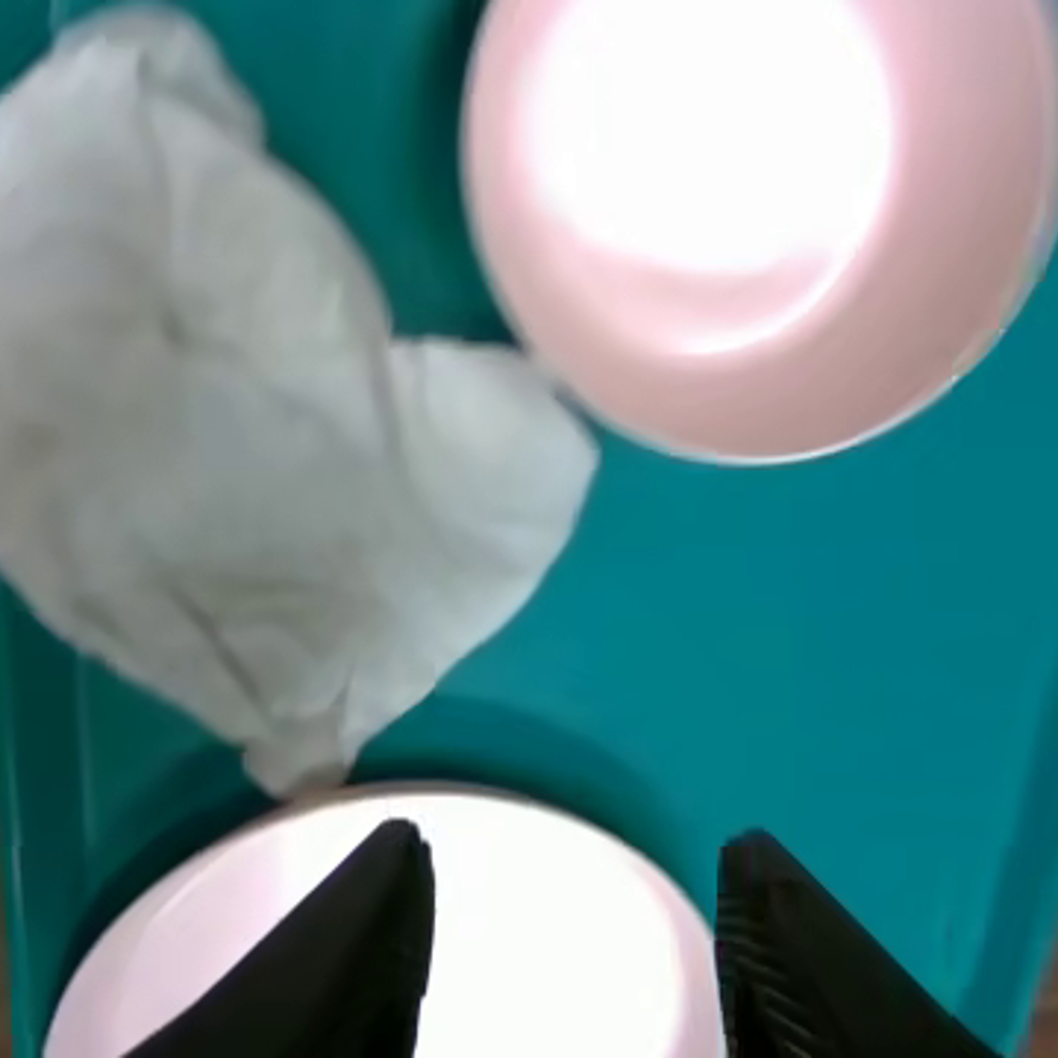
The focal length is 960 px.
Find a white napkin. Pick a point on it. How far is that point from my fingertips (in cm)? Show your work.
Where the fingertips would meet: at (569, 870), depth ≈ 9.5 cm
White napkin: at (271, 489), depth ≈ 21.0 cm
Forward = object depth − fingertip depth = 21.0 − 9.5 = 11.5 cm
Right of the fingertips ≈ -6.7 cm
Down from the fingertips ≈ -4.3 cm
Total distance = √(forward² + right² + down²) = √(11.5² + (-6.7)² + (-4.3)²) = 14.0 cm
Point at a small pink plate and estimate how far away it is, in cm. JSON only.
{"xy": [768, 171], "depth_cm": 21.9}
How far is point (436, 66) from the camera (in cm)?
20.6
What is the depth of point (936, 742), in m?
0.287
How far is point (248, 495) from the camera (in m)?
0.210
